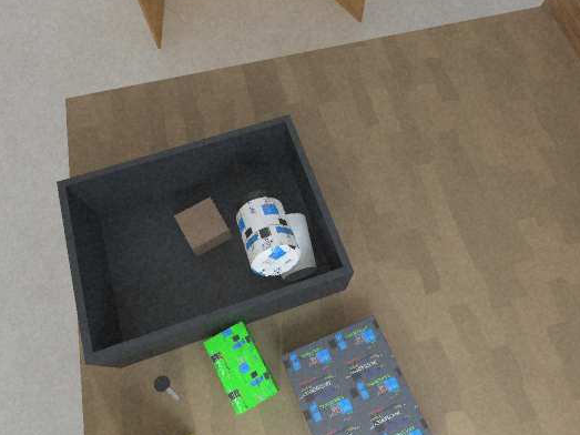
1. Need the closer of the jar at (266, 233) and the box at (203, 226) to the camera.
The jar
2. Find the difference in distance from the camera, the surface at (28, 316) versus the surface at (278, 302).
89.0 centimeters
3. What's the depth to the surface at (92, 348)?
56.8 centimeters
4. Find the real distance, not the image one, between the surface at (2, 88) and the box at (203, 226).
178.5 centimeters
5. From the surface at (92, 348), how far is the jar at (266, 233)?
29.3 centimeters
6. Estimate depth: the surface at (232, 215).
76.8 centimeters
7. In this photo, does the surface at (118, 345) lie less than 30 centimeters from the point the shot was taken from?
No
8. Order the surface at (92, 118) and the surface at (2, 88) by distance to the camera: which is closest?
The surface at (92, 118)
